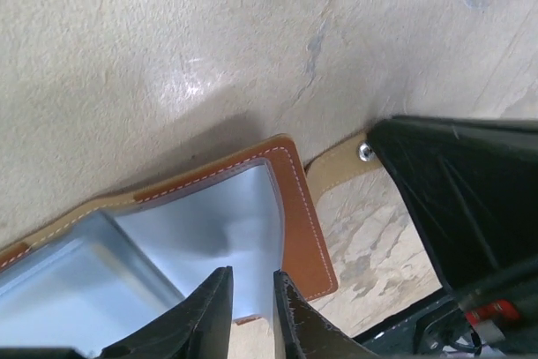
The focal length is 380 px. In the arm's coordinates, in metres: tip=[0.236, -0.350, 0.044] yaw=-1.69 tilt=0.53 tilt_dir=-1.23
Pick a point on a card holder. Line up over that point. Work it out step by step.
Card holder: at (93, 276)
Going straight down, the gripper lands at: (238, 257)
Offset right in the image ≈ -0.054 m
Offset up in the image ≈ 0.006 m, ignoring height (the point only appears below the landing spot because of the viewpoint)
Image right, in the arm's axes = (cos(yaw), sin(yaw)) = (cos(-1.69), sin(-1.69)) = (-0.119, -0.993)
Image up, in the arm's axes = (-sin(yaw), cos(yaw)) = (0.993, -0.119)
Move = offset right × image right + offset up × image up = -0.054 × (-0.119, -0.993) + 0.006 × (0.993, -0.119) = (0.012, 0.053) m
New position = tip + move = (0.236, -0.350) + (0.012, 0.053) = (0.248, -0.297) m
Length of the move = √(0.012² + 0.053²) = 0.054 m
Lined up to begin with (within 0.02 m)? 0.054 ≥ 0.02, so no
